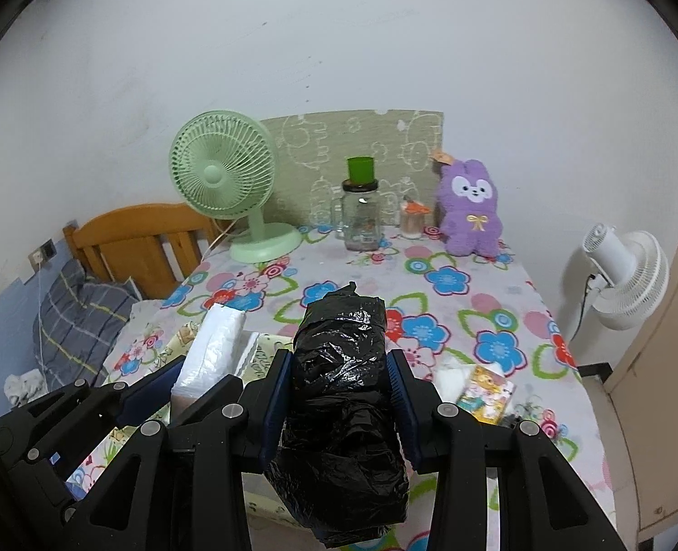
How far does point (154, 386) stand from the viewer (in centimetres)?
10.8

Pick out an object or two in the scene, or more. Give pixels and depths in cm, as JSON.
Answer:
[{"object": "small printed packet", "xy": [484, 396], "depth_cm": 22.9}]

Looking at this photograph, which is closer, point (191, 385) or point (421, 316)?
point (191, 385)

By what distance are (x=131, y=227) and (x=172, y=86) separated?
0.489 metres

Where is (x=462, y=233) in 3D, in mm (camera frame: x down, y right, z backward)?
(-84, 244, -513)

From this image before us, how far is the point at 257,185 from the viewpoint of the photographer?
462 mm

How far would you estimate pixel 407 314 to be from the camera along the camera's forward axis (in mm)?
404

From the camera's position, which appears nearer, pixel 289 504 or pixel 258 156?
pixel 289 504

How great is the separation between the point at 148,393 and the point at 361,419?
10.4cm

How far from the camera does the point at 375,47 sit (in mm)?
450

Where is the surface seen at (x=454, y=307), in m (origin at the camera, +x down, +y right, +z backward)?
(0.049, 0.179, -0.407)

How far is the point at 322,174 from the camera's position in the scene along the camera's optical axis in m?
0.639

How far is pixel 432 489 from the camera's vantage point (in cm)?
19.4

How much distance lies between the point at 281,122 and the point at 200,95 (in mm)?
243

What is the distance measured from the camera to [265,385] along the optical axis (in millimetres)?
89

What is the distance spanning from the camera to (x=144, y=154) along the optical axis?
637 millimetres

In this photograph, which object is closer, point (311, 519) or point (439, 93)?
point (311, 519)

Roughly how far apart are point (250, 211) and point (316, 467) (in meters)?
0.504
